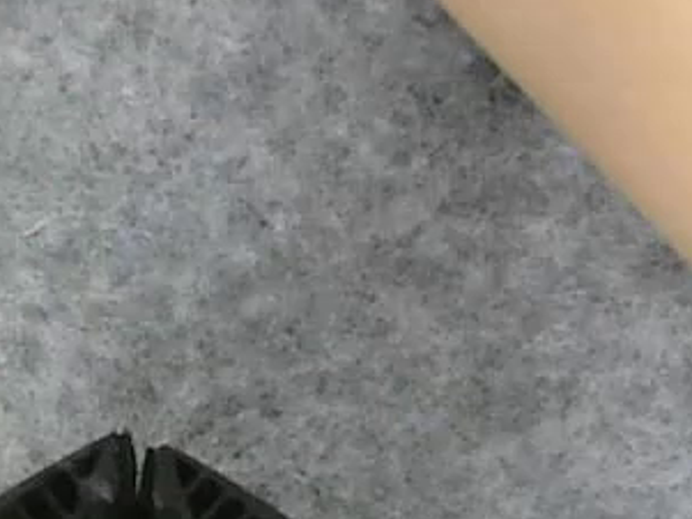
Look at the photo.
Prompt: What distance separates the spot at 339,446 from the camera?
Response: About 5.5 in.

Prompt: What distance separates the spot at 585,453 from the camera?
Response: About 5.6 in.

Prompt: What distance separates the spot at 274,474 from the camera?
Response: About 5.5 in.

Prompt: What distance separates the spot at 357,115 from the camera?
Response: About 5.9 in.

Prompt: What distance separates the spot at 357,237 from the camera?
Response: About 5.8 in.

Prompt: What distance separates the spot at 1,265 from the camera?
Response: About 5.6 in.

